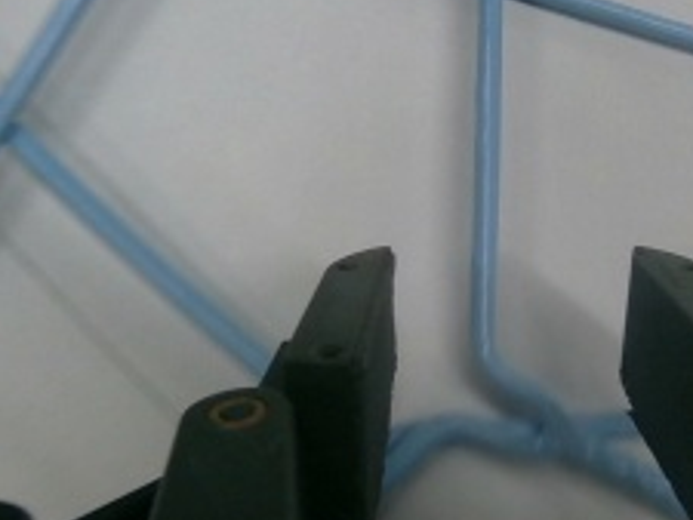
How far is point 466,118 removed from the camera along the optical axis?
0.131 metres

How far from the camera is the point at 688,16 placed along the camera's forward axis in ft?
0.423

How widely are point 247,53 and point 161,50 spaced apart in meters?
0.017

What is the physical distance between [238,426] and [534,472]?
0.222ft

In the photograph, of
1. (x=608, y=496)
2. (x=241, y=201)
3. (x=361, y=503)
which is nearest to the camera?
(x=361, y=503)

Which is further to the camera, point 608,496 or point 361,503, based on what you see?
point 608,496

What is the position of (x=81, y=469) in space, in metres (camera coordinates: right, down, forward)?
(-0.046, 0.037, 0.127)

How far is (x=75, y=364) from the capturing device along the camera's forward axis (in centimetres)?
13.1

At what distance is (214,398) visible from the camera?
73 mm

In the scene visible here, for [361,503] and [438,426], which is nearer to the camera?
[361,503]

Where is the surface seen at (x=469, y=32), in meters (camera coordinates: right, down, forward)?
(0.025, -0.046, 0.134)

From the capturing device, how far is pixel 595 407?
0.382ft

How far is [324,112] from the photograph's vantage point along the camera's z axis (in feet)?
0.443

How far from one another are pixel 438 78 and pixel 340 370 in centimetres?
8.0

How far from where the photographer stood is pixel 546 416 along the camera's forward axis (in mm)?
117

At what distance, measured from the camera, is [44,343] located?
5.23 inches

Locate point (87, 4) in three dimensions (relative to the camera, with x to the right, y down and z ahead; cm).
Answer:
(-5.2, -5.2, 14.6)

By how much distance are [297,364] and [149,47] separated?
0.309 feet

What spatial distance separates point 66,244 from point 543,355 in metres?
0.092

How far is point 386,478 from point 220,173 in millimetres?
66

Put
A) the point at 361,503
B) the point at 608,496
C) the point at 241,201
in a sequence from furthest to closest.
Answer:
1. the point at 241,201
2. the point at 608,496
3. the point at 361,503

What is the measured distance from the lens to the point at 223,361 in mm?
128

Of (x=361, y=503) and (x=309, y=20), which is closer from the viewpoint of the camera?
(x=361, y=503)
